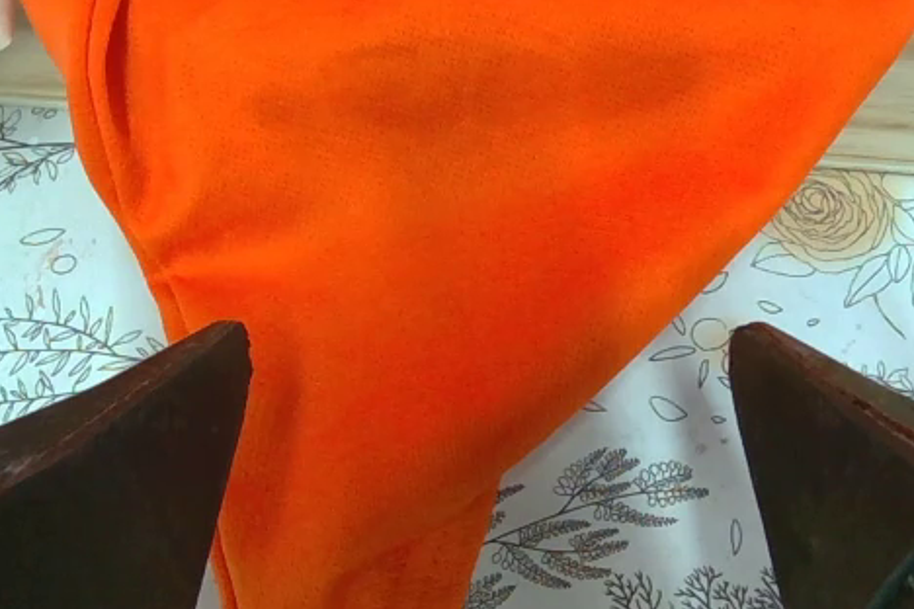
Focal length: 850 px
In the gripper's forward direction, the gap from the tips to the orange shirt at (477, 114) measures 66 millimeters.
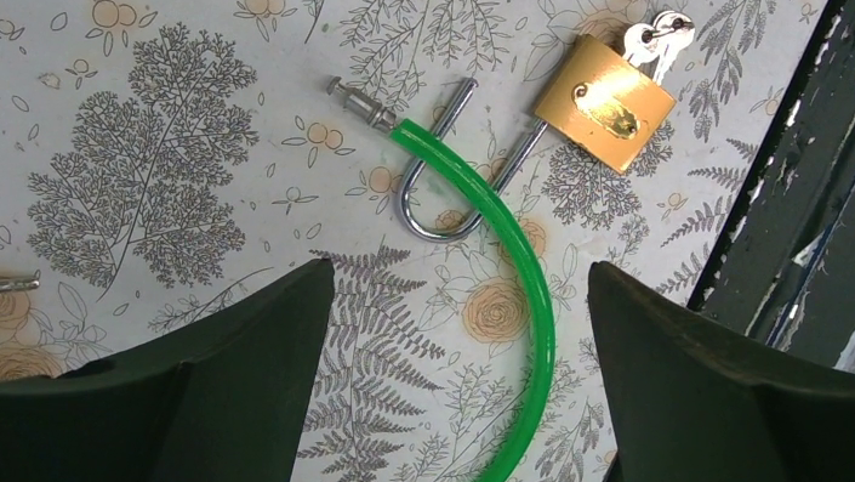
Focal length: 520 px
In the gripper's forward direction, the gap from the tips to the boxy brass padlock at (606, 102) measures 115 millimeters.
